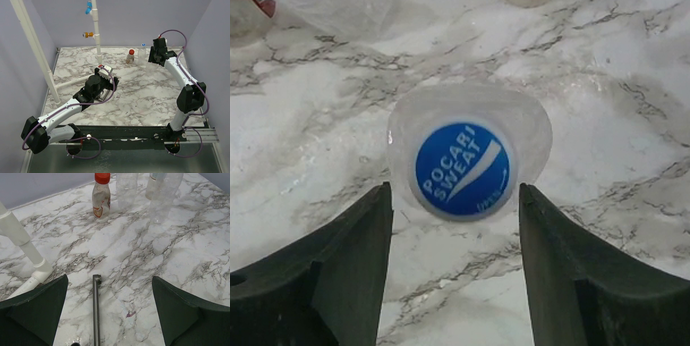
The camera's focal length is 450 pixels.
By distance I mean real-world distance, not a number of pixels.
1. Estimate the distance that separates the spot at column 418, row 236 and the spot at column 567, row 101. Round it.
15cm.
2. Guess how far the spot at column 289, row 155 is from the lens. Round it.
34cm.
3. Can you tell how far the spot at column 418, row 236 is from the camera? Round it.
34cm.
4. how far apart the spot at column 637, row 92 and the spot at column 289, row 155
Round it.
26cm.
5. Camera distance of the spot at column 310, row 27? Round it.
32cm.
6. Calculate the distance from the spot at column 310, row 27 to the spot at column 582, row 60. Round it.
20cm.
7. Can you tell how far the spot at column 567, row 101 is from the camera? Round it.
32cm.
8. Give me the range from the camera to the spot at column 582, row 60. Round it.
31cm.
